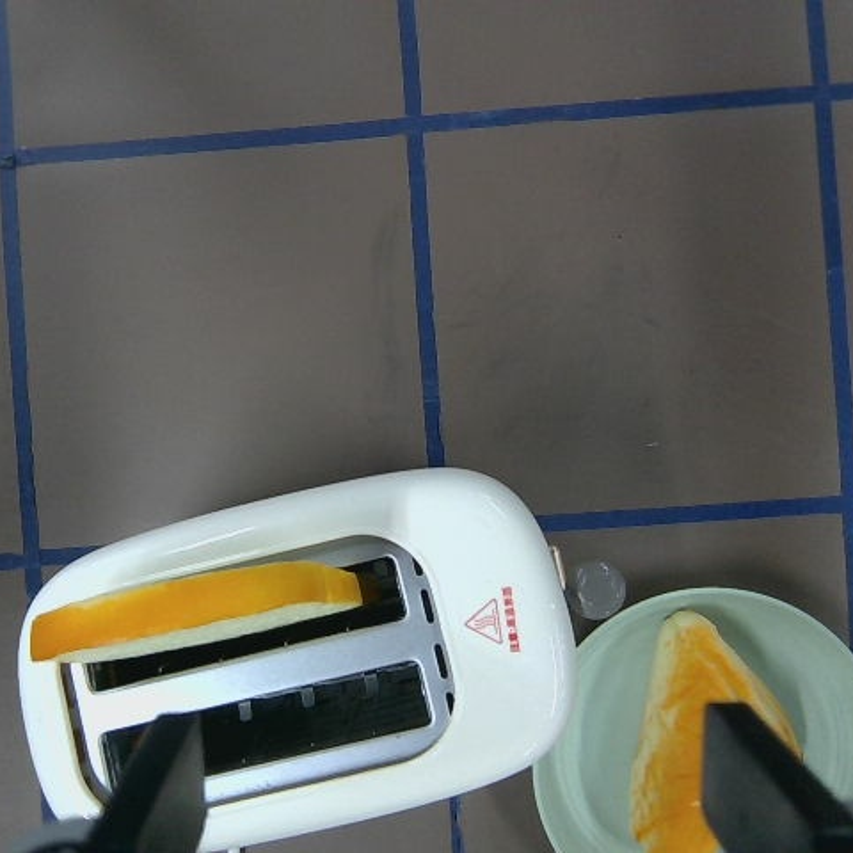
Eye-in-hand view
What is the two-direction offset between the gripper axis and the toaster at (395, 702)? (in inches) 0.3 inches left and 2.8 inches down
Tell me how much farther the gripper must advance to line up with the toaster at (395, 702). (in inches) 6.8 inches
